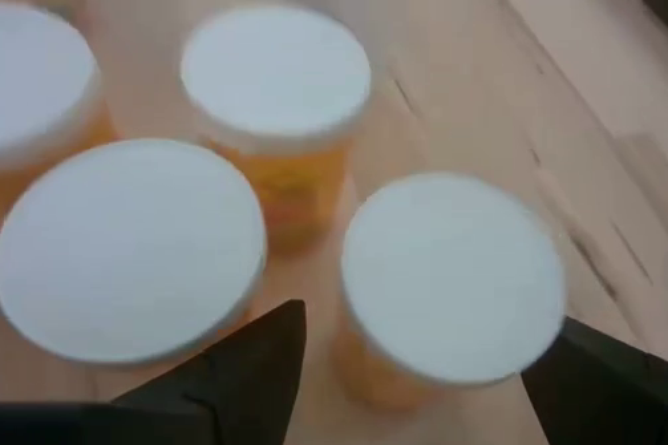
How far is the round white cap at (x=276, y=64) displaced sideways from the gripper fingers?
About 3.2 centimeters left, I think.
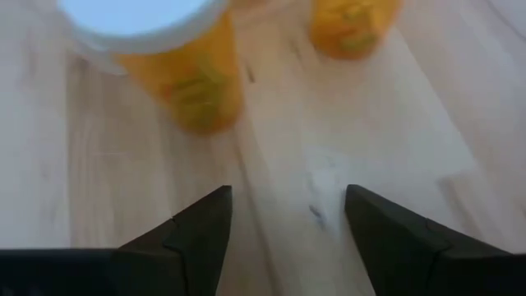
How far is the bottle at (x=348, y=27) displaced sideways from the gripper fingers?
About 2.8 centimeters right, I think.
